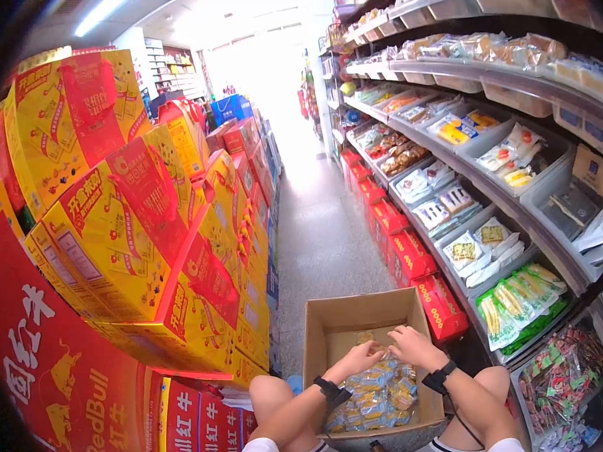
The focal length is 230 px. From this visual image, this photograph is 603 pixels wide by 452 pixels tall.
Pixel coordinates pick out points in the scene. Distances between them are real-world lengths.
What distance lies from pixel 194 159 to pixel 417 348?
3.060ft

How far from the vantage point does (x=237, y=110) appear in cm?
180.0

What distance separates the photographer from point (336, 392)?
416mm

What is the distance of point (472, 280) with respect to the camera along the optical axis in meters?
0.54

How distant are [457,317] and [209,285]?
786 mm

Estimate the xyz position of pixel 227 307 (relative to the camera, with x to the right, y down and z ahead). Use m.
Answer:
(-0.229, 0.243, 0.645)

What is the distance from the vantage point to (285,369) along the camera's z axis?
957 mm

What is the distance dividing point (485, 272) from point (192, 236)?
848 millimetres

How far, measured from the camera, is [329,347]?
987 mm

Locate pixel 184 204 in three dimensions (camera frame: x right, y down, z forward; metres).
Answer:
(-0.338, -0.064, 0.605)

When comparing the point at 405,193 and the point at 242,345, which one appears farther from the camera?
the point at 405,193

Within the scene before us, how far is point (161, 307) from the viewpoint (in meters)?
0.40

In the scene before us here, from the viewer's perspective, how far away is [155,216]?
1.483 ft

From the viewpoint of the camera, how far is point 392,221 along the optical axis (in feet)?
3.60

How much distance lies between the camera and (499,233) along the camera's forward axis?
562mm

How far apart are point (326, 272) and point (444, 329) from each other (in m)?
0.85

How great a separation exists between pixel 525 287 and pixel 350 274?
3.283 ft

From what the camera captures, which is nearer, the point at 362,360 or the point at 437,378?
the point at 437,378

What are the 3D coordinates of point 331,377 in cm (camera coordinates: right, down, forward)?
(6.0, 33.7, 43.4)

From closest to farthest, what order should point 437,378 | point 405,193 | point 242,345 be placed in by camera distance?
1. point 437,378
2. point 242,345
3. point 405,193

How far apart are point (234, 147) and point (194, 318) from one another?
1253 mm

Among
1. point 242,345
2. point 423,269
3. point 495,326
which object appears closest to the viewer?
point 495,326
